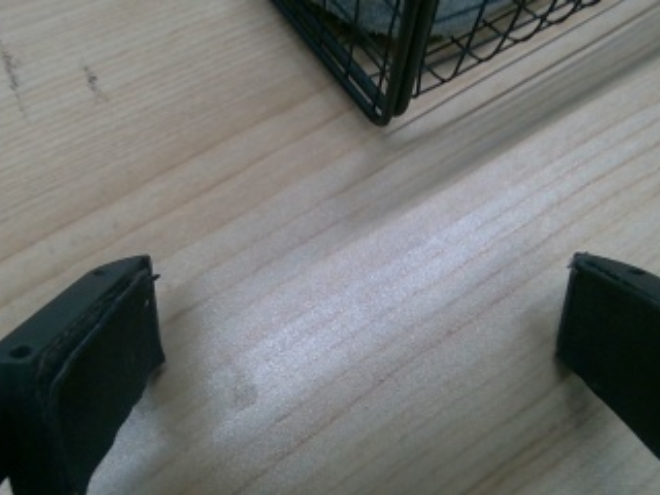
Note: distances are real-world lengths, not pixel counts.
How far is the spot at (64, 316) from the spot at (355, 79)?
9.3 cm

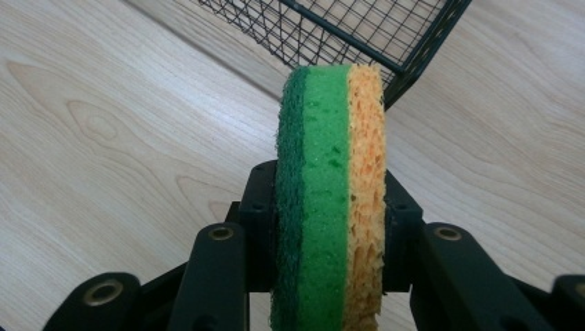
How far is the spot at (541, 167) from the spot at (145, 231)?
26.6 cm

